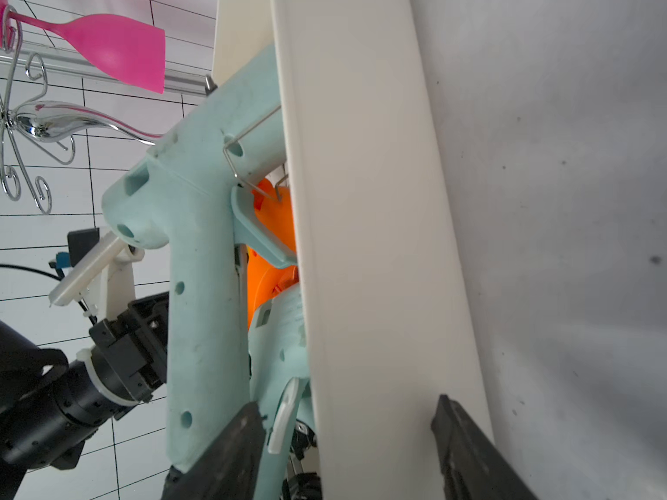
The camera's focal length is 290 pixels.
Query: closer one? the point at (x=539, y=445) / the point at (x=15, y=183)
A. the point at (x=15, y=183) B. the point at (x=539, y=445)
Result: B.
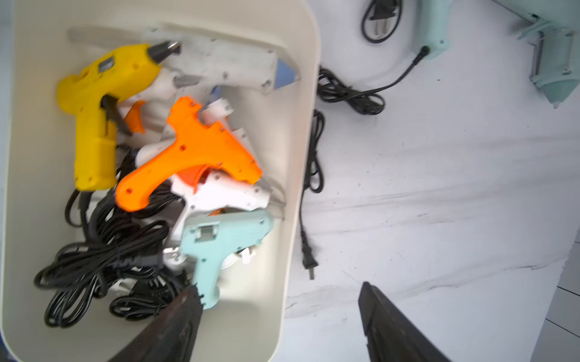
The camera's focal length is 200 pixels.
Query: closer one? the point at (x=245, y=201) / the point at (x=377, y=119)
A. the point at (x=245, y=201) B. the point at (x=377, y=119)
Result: A.
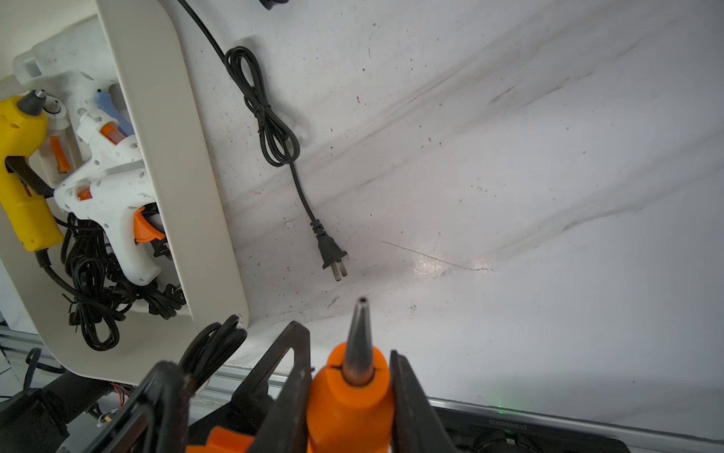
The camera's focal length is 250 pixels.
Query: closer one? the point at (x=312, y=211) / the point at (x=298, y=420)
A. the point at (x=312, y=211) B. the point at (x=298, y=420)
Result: B.
